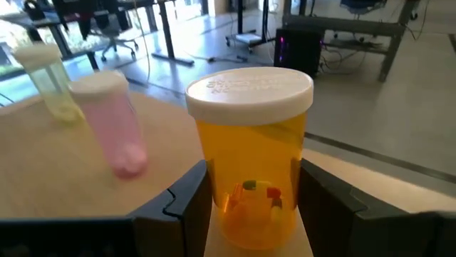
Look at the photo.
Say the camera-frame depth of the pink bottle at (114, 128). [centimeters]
about 12.3 centimeters
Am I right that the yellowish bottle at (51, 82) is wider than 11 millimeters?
yes
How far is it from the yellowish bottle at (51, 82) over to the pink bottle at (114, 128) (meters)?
about 0.096 meters
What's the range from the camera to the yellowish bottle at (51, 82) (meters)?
about 0.174 meters
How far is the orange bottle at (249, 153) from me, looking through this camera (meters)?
about 0.079 meters
